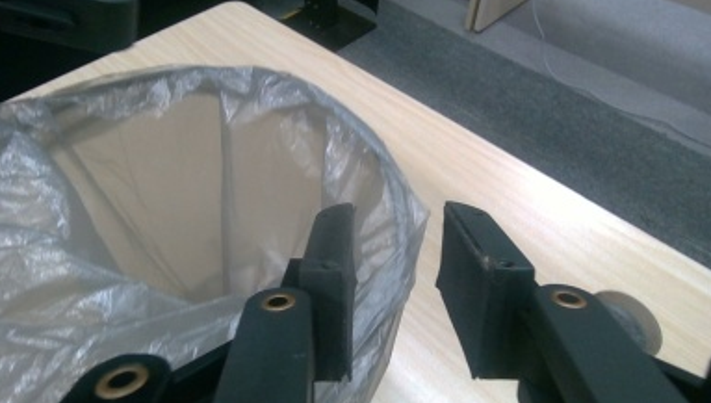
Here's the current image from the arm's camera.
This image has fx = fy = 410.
- Which is the more faraway one, pixel (684, 104) or pixel (431, 12)?
- pixel (431, 12)
- Which is the more faraway one, pixel (695, 234) or pixel (344, 305)?
- pixel (695, 234)
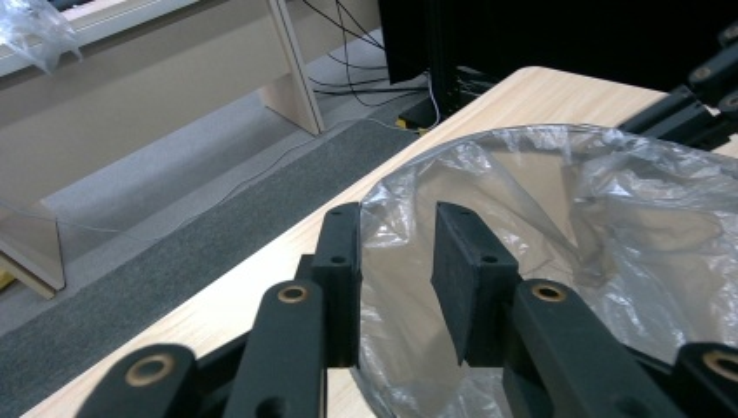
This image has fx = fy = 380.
- Which is the more faraway one, pixel (251, 251) or pixel (115, 180)?
- pixel (115, 180)
- Which is the more faraway one, pixel (453, 218) or pixel (312, 164)?
- pixel (312, 164)
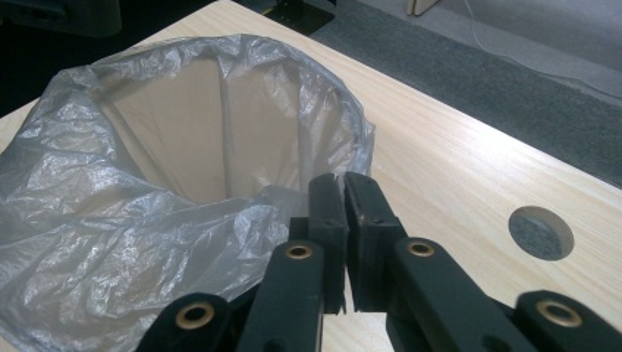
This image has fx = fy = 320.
- Which is the more faraway one, pixel (143, 16) or pixel (503, 263)?
- pixel (143, 16)
- Which is the more faraway one, pixel (389, 165) or pixel (21, 119)?
- pixel (21, 119)
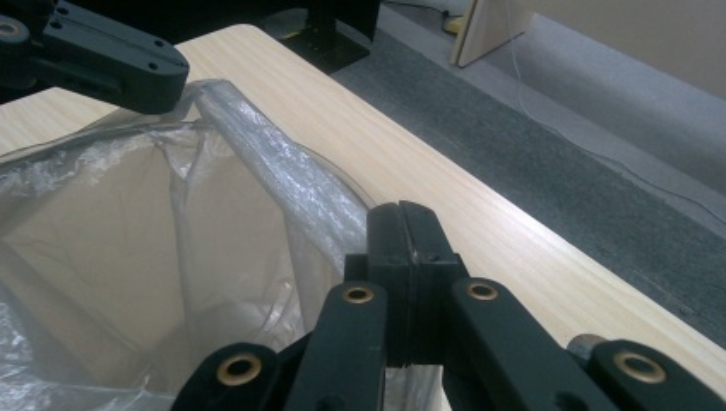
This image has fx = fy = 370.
- Which is the more faraway one, pixel (577, 131) or pixel (107, 91)?
- pixel (577, 131)
- Which is the more faraway one, pixel (523, 28) or pixel (630, 127)?
- pixel (523, 28)
